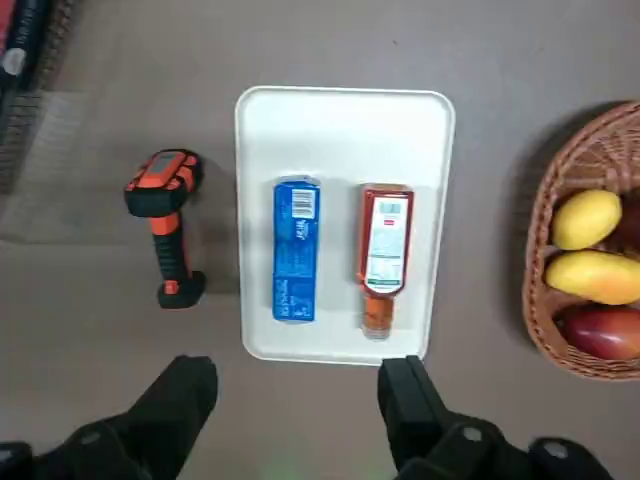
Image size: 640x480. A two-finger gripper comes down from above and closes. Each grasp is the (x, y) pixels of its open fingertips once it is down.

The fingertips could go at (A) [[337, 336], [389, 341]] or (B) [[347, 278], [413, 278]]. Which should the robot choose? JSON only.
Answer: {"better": "B", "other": "slips"}

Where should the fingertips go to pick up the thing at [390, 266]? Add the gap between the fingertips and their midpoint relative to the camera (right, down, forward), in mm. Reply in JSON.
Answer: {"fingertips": [[350, 264], [411, 268]], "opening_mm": 78, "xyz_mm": [74, 29, 496]}

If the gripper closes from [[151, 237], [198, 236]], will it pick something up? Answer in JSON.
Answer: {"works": true}

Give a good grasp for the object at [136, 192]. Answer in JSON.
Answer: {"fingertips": [[146, 231], [201, 232]]}

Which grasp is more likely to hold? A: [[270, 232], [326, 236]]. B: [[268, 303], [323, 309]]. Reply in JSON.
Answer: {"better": "A", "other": "off_balance"}

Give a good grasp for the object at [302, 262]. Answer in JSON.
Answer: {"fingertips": [[269, 248], [326, 251]]}

